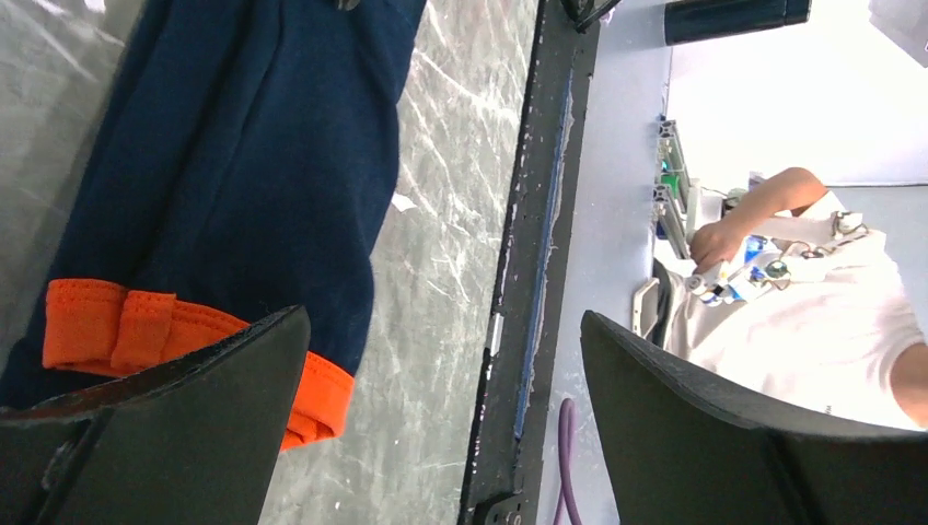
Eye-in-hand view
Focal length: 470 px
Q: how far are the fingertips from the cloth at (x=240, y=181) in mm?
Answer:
Approximately 77 millimeters.
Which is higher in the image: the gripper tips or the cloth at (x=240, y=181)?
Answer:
The cloth at (x=240, y=181).
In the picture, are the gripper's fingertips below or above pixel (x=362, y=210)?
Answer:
Below.
